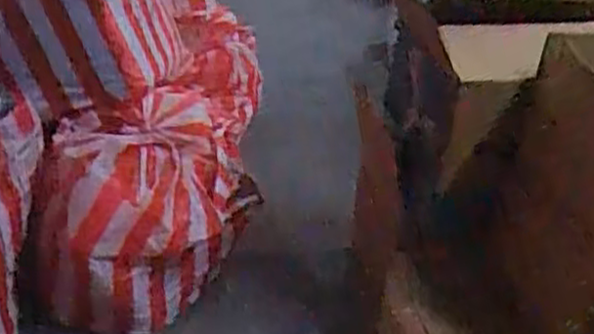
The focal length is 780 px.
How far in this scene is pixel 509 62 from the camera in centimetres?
121.9

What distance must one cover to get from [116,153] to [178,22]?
32.18 inches

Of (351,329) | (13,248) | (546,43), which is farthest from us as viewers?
(351,329)

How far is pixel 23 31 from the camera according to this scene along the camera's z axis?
1458 mm

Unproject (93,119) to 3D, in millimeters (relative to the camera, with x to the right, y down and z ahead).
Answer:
(-385, -90, 1467)

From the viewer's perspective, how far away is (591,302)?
138.3 cm

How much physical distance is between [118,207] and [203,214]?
17.7cm

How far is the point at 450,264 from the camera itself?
1468mm

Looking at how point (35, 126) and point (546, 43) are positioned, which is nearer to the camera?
point (546, 43)

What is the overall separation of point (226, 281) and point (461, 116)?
54.6 centimetres

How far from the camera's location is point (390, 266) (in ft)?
4.930

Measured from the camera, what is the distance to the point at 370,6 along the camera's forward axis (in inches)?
85.66

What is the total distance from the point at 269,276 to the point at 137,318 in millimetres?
259

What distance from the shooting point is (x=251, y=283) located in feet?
4.920

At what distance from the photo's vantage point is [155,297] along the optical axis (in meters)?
1.400

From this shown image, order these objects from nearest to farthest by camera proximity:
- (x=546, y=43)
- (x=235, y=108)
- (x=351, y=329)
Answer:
(x=546, y=43)
(x=351, y=329)
(x=235, y=108)

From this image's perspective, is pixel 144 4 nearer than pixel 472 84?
No

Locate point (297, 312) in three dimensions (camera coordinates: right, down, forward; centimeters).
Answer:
(0.1, 28.2, 151.2)

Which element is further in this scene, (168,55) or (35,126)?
(168,55)

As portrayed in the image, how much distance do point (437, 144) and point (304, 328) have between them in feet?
1.462

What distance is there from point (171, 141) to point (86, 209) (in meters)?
0.209

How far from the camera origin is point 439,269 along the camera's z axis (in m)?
1.471

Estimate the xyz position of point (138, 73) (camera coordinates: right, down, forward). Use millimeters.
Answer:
(-299, -175, 1459)
